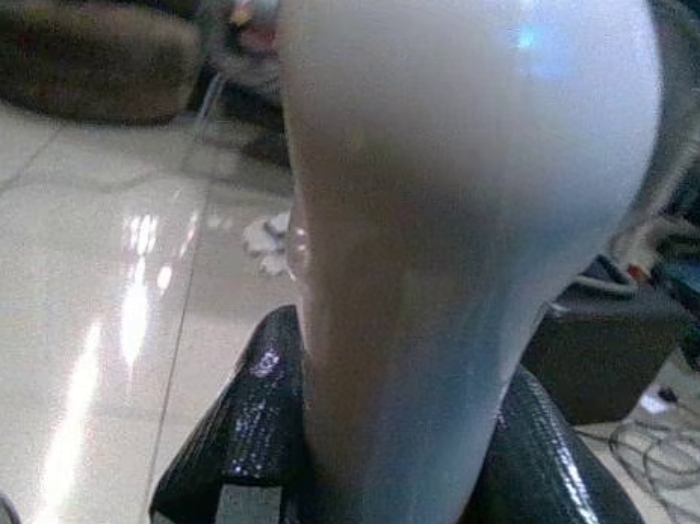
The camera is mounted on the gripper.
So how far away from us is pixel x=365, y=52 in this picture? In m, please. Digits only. 0.053
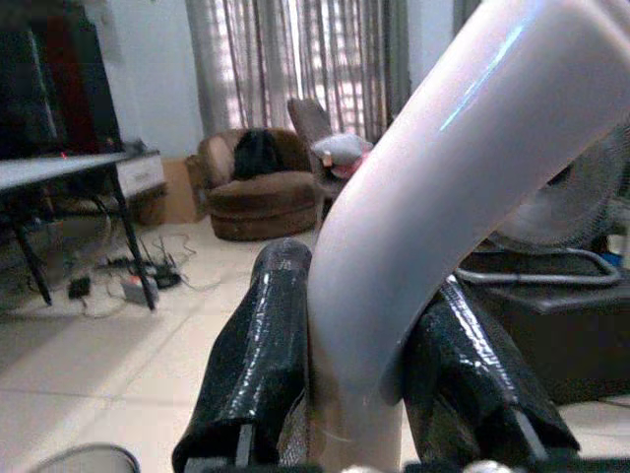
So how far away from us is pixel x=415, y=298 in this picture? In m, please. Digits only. 0.064
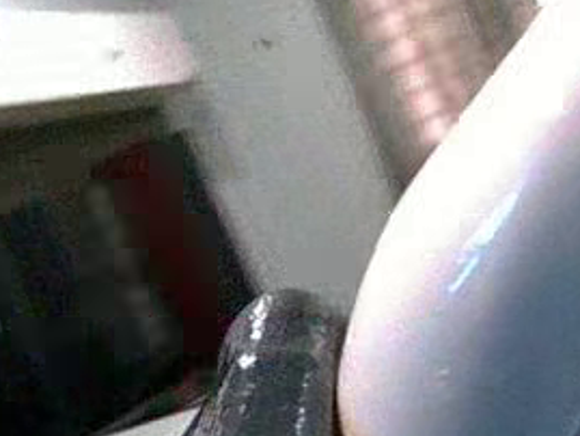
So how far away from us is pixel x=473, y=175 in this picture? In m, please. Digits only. 0.065
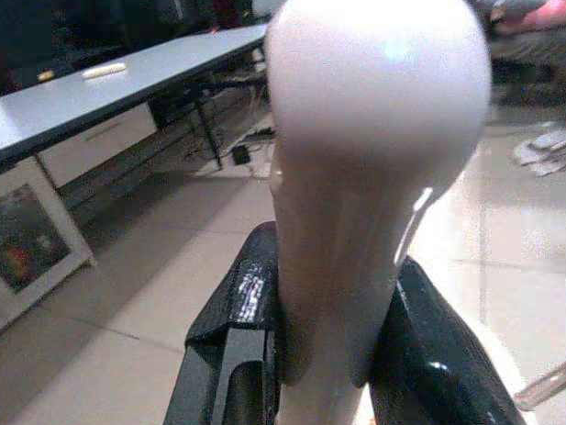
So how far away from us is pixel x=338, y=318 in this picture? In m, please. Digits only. 0.060
